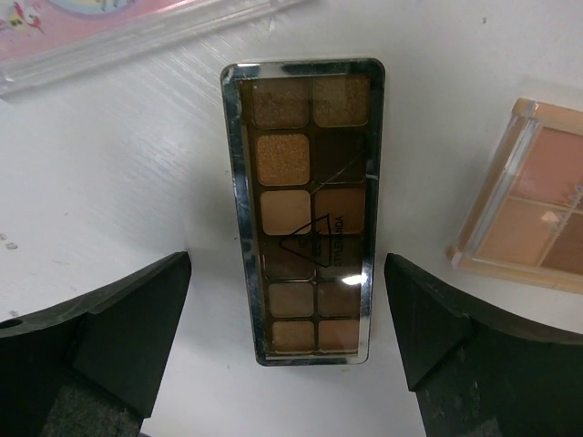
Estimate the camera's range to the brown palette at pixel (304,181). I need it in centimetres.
13.2 cm
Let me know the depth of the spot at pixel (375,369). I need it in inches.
7.1 in
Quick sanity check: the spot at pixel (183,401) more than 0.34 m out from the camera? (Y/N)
N
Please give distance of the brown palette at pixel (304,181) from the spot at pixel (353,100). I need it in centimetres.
3.3 cm
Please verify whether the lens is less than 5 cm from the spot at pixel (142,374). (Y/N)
N
